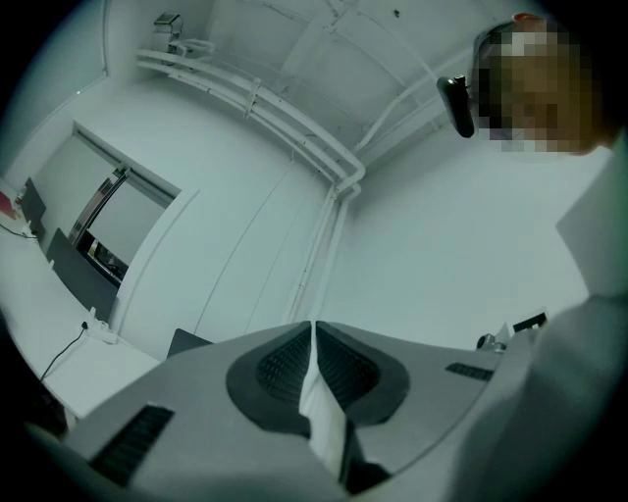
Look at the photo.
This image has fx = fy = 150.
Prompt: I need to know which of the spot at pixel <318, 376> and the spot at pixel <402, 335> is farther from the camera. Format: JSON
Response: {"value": "spot at pixel <318, 376>"}

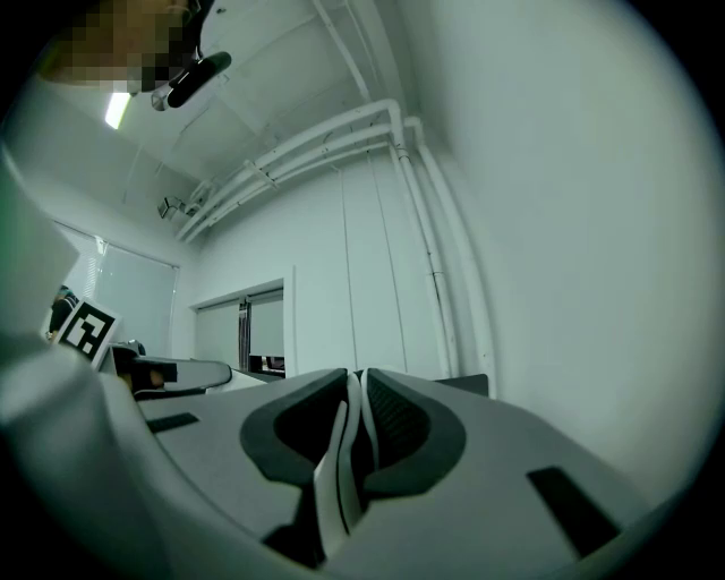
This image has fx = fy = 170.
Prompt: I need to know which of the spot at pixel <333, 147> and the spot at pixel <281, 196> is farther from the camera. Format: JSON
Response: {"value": "spot at pixel <281, 196>"}

